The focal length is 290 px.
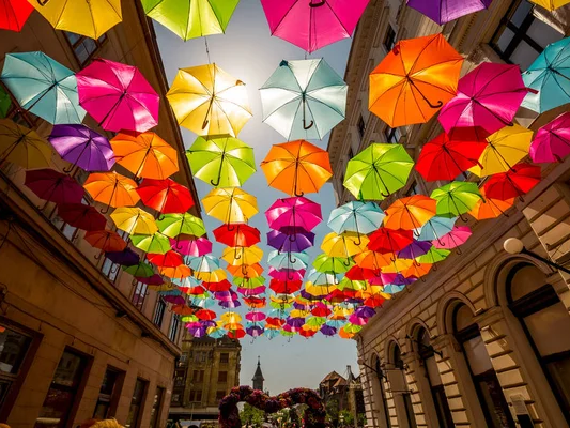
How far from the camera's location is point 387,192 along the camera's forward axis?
23.3 feet

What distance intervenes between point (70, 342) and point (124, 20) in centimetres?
1123

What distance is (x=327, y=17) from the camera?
3938 mm

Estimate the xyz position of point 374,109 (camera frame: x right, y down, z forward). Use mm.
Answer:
(1710, -1986, 5459)

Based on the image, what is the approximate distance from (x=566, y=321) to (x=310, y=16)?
8.38 metres

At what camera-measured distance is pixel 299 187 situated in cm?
699

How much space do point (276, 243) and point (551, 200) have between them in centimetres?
689

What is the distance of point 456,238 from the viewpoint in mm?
8778

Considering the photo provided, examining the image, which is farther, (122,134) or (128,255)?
(128,255)

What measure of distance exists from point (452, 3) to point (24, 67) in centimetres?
722

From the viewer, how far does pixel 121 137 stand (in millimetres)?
6293

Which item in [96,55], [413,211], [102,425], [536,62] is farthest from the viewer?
[96,55]

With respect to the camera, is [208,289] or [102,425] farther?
[208,289]

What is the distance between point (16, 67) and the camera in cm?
510

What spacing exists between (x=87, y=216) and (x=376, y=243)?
8.33 meters

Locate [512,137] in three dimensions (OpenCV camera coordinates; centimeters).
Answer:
(474, -159, 600)

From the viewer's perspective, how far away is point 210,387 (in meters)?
46.8

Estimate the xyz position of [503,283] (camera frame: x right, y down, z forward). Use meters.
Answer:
(6.19, 1.96, 8.16)

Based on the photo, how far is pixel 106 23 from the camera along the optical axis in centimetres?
412

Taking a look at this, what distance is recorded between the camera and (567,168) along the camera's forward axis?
235 inches

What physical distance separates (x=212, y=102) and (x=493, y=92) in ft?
16.7

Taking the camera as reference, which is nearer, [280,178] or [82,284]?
[280,178]

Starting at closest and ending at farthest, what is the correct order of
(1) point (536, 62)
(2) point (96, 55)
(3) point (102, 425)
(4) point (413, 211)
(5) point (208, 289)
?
1. (3) point (102, 425)
2. (1) point (536, 62)
3. (4) point (413, 211)
4. (2) point (96, 55)
5. (5) point (208, 289)
